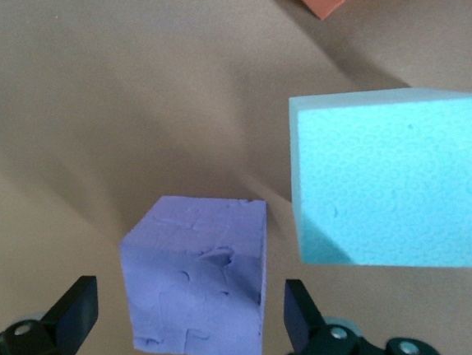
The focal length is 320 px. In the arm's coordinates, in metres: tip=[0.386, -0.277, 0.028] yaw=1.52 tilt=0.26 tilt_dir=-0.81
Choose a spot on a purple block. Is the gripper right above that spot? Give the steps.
Purple block: pixel (201, 279)
Going straight down, the gripper lands at: (191, 295)
Offset right in the picture: about 0.011 m
Offset up in the picture: about 0.025 m
Picture right, in the arm's axes = (cos(yaw), sin(yaw)) = (cos(1.52), sin(1.52)) = (0.051, 0.999)
Picture up, in the arm's axes = (-sin(yaw), cos(yaw)) = (-0.999, 0.051)
Move = offset right * picture right + offset up * picture up = 0.011 * (0.051, 0.999) + 0.025 * (-0.999, 0.051) = (-0.024, 0.012) m
New position = tip + move = (0.386, -0.277) + (-0.024, 0.012) = (0.362, -0.265) m
Length of the move = sqrt((-0.024)^2 + 0.012^2) = 0.027 m
Lined up (within 0.02 m)? 0.027 >= 0.02, so no
